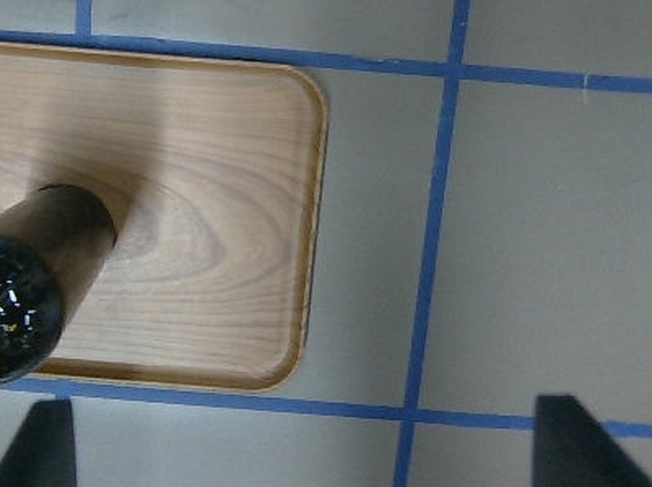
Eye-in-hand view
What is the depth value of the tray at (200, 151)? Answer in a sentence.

The tray sits about 49.8 centimeters away.

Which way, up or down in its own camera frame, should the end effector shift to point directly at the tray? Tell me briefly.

Up, toward the tray.

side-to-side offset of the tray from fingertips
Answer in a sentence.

That's 3.9 centimeters left.

